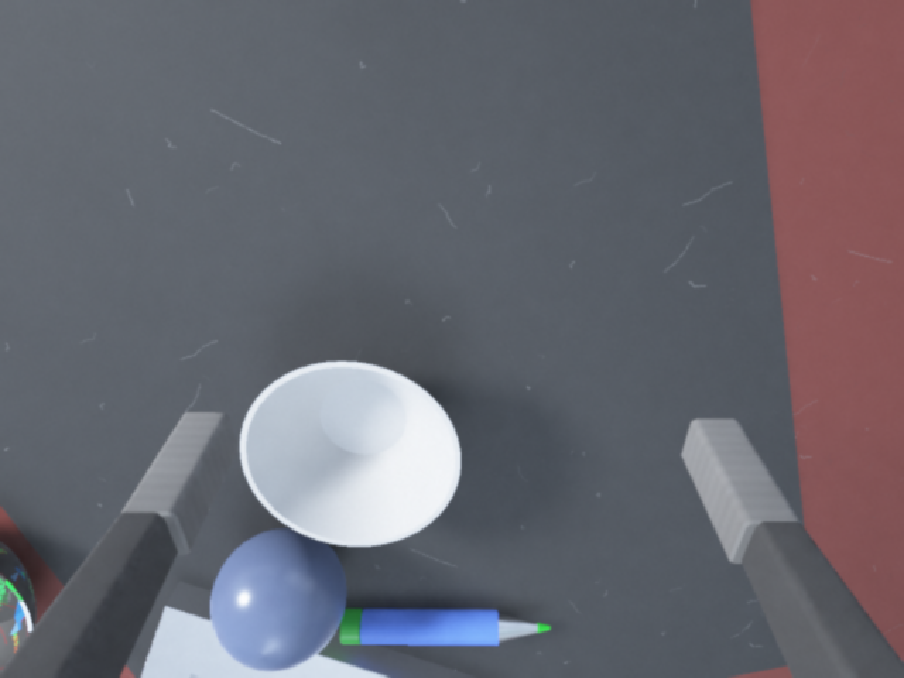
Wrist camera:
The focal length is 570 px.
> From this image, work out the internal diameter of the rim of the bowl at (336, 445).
9.1 centimetres
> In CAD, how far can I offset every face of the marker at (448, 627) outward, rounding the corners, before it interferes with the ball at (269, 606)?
1.9 centimetres
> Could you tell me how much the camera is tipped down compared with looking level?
67 degrees
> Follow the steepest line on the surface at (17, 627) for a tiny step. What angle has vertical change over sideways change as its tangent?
49 degrees
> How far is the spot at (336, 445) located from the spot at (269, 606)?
7.8 centimetres
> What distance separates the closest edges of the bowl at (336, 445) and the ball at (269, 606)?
2.0 centimetres
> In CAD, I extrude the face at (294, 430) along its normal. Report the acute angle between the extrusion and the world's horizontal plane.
35 degrees
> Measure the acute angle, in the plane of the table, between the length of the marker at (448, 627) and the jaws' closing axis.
0 degrees
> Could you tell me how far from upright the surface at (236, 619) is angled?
55 degrees
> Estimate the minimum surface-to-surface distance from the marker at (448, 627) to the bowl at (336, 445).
8.8 centimetres
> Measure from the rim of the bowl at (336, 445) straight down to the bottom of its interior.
3.6 centimetres
